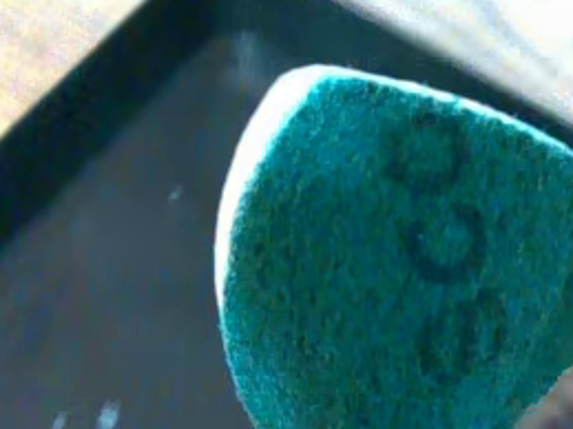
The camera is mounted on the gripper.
The spot at pixel (x=487, y=91) appears at a camera distance of 10.9 in.
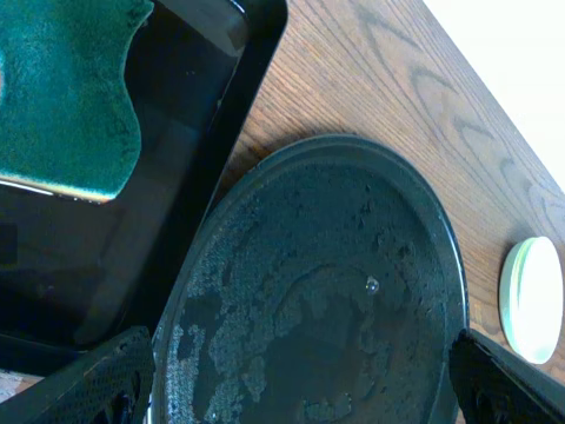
The spot at pixel (x=392, y=167) appears at a camera distance of 14.3 in.
